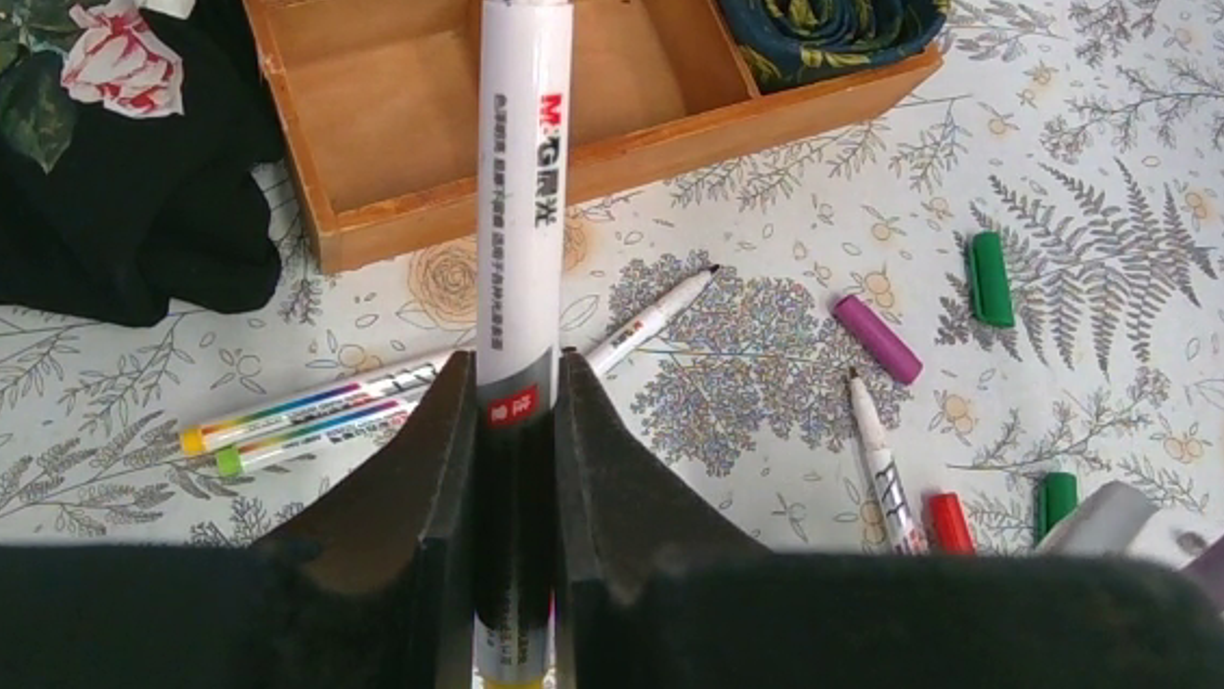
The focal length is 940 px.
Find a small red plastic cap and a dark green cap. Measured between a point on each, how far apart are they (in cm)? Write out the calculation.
Small red plastic cap: pixel (941, 508), depth ≈ 36.5 cm
Dark green cap: pixel (993, 308), depth ≈ 39.7 cm
Difference in the image plane ≈ 8.5 cm
Depth difference = 39.7 - 36.5 = 3.2 cm
Straight-line distance = sqrt(difference in the image plane^2 + depth difference^2) = sqrt(8.5^2 + 3.2^2) = 9.1 cm
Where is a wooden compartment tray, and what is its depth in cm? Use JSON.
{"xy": [360, 157], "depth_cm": 36.7}
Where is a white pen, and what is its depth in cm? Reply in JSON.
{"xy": [884, 479], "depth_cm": 36.3}
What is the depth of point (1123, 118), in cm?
45.4
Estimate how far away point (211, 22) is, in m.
0.318
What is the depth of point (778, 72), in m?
0.358
